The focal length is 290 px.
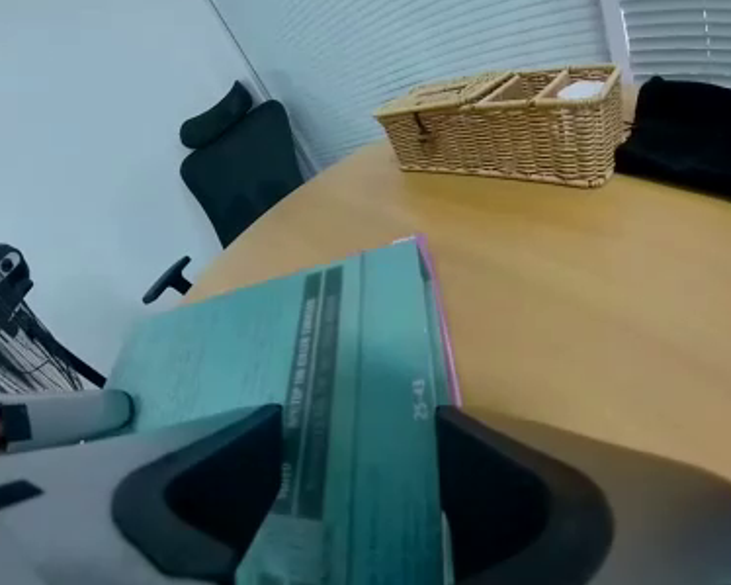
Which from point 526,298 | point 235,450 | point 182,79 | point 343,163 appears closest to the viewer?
point 235,450

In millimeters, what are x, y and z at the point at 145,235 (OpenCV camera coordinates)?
(-868, -205, 990)

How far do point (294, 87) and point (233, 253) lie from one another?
690 millimetres

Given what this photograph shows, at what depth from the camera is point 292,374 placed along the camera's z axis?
11.8cm

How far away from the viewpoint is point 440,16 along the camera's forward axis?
1.451ft

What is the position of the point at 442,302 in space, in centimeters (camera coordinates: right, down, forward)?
(6.2, 0.8, 23.4)

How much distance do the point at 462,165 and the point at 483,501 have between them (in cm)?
35.5

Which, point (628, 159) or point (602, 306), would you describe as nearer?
point (602, 306)

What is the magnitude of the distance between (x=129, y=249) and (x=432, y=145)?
3.890 ft

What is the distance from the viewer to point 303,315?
130mm

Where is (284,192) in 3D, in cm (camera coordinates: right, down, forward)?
(-29.9, -36.2, 101.8)

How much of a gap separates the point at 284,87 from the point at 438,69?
1.941 ft

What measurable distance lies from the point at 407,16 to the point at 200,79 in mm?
867

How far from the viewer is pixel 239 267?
1.528 feet

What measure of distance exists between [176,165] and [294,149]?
0.490 meters

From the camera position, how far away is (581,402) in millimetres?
140

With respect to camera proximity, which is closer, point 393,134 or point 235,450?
point 235,450

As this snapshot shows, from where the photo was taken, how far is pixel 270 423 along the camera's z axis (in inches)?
3.36

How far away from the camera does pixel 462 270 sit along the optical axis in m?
0.246

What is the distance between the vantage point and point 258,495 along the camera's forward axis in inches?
3.07

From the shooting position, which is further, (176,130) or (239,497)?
(176,130)

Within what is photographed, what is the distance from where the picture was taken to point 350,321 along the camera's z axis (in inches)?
4.72

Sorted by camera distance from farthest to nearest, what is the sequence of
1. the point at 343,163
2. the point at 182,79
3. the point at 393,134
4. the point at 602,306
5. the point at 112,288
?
the point at 112,288, the point at 182,79, the point at 343,163, the point at 393,134, the point at 602,306
